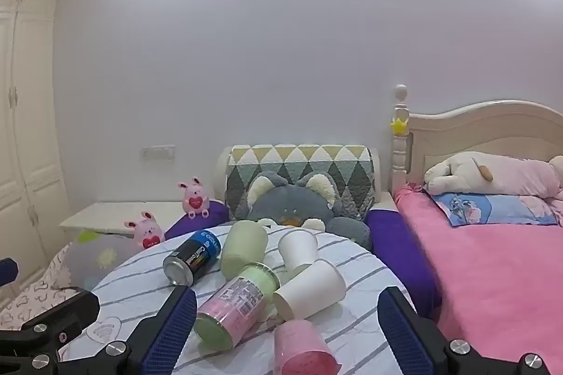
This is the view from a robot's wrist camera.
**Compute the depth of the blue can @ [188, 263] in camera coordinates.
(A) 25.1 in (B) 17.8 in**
(B)

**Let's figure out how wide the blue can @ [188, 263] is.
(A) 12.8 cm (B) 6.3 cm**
(B)

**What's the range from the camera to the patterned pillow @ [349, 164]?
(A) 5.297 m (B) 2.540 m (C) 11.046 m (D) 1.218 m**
(D)

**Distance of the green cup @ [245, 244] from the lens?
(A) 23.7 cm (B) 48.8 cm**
(B)

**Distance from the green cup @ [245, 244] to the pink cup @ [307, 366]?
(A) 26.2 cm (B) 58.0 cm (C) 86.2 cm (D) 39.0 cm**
(A)

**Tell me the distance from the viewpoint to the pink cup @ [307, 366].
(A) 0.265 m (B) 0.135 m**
(A)

